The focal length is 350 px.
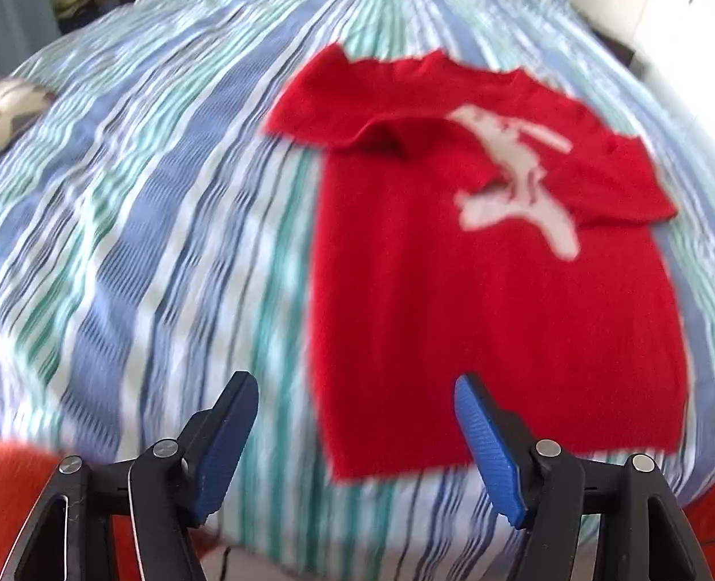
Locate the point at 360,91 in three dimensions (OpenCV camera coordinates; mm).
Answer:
(3, -209, 328)

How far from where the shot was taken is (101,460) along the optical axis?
16.5 cm

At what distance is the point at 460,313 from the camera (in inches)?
8.91

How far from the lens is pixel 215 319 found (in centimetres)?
21.8

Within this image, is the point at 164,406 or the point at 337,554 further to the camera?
the point at 164,406

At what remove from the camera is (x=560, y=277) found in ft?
0.804

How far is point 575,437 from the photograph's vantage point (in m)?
0.194

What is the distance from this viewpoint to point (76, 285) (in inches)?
8.62

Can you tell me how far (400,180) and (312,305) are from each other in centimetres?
13.3

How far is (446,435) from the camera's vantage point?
193 millimetres

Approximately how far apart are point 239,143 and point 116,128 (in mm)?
194

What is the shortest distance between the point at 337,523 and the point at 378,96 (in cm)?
38.4

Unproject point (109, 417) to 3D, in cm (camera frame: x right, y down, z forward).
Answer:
(-16.6, 8.6, 18.2)

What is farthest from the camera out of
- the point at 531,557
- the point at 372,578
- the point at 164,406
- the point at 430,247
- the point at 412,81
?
the point at 412,81

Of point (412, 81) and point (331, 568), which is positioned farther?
point (412, 81)

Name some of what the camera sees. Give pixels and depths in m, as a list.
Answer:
- striped bed [141, 225]: 0.250 m
- red sweater [473, 306]: 0.229 m

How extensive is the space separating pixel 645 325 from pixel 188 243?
1.275ft

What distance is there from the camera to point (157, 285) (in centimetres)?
22.5
